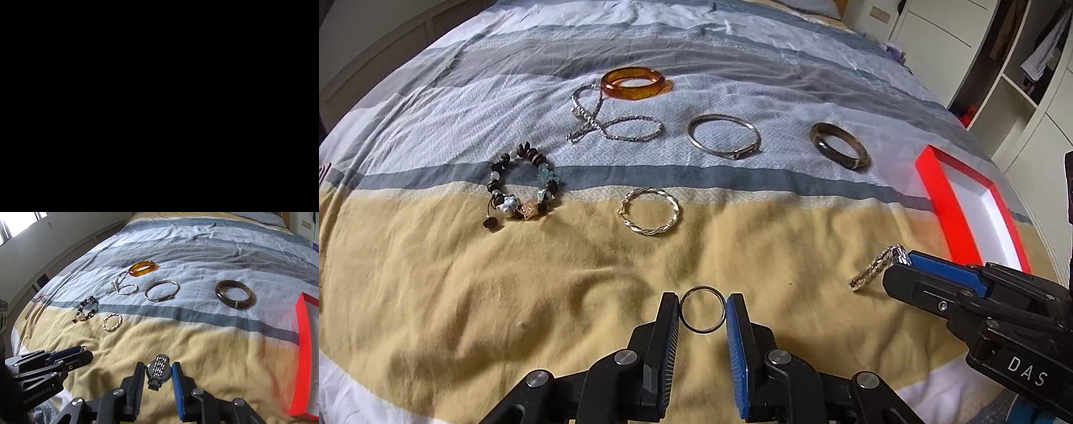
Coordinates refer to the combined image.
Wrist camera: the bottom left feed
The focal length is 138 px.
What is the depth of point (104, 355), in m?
0.201
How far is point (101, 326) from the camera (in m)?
0.246
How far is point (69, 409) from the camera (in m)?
0.056
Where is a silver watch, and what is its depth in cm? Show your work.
Pixel: (158, 372)
Edges: (148, 363), (167, 380)
Apparent size = √((167 - 148)² + (380 - 363)²) = 25 px
Physical size ≈ 2.2 cm
Depth = focal length × physical size / apparent size = 138 × 2.2 / 25 = 12.1 cm
